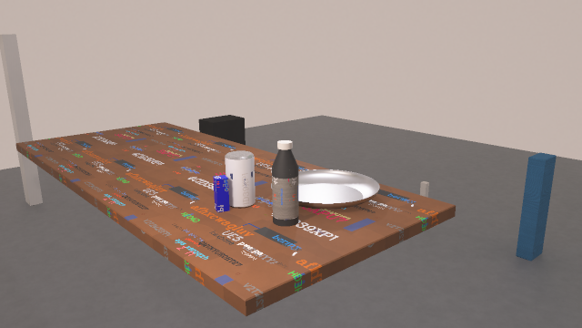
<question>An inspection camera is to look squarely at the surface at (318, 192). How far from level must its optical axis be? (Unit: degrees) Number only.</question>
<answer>90</answer>
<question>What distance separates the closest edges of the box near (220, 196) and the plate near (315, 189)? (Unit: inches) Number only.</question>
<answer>4</answer>
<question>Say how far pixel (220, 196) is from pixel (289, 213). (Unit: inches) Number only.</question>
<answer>7</answer>
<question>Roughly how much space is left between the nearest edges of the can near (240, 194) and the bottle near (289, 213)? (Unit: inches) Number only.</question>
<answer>4</answer>
